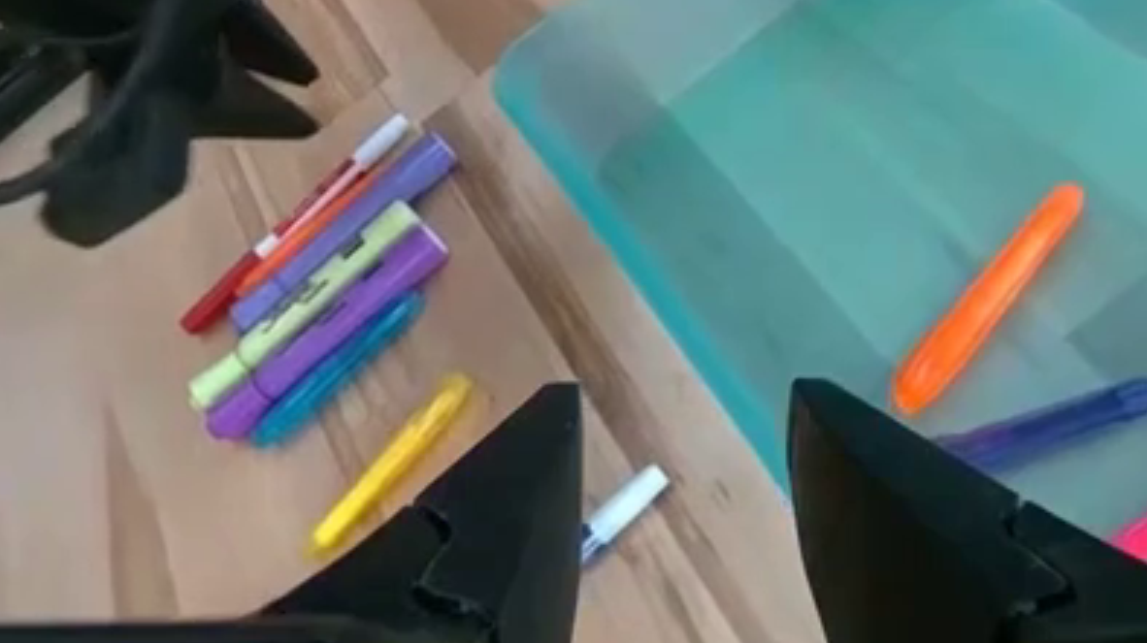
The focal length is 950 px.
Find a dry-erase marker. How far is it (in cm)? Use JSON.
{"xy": [429, 420], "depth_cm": 34.7}
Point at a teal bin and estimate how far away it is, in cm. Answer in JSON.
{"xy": [933, 24], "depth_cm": 34.5}
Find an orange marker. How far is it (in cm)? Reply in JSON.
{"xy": [947, 347], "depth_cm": 28.5}
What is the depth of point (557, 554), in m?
0.083
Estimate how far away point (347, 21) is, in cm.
48.2
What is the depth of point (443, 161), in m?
0.401
